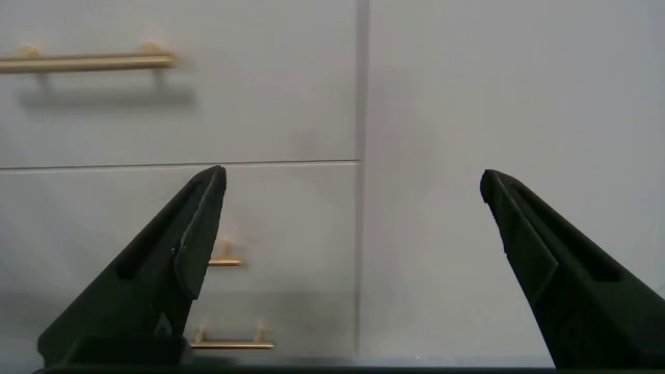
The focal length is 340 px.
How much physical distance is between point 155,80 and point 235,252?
229mm

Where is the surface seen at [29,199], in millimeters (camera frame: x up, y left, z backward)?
(-15, 316, -353)

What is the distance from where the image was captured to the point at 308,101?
0.921ft

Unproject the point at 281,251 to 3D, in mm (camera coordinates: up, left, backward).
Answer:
(-82, 63, -425)

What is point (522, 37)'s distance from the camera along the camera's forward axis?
0.249 metres

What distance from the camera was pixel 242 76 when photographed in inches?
10.41

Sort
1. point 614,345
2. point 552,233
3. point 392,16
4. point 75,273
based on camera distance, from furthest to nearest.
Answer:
1. point 75,273
2. point 392,16
3. point 552,233
4. point 614,345

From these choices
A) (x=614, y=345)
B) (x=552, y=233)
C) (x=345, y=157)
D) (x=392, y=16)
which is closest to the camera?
(x=614, y=345)

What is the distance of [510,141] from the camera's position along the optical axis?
31.5 centimetres

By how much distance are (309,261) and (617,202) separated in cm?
36.4

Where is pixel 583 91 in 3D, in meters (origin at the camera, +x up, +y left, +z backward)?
(0.078, -0.209, -0.281)

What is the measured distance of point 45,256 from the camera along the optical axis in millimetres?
425

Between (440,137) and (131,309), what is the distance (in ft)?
0.935

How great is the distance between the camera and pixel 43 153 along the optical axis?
312 millimetres

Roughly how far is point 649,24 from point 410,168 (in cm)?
20.2

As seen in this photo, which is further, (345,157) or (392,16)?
(345,157)

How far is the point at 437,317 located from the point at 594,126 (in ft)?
1.218

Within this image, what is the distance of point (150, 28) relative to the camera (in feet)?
0.783

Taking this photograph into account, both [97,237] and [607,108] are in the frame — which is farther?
[97,237]

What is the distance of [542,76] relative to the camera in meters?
0.270

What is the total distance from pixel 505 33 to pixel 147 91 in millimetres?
277

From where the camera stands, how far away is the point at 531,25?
242mm

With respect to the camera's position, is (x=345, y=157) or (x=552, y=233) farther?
(x=345, y=157)
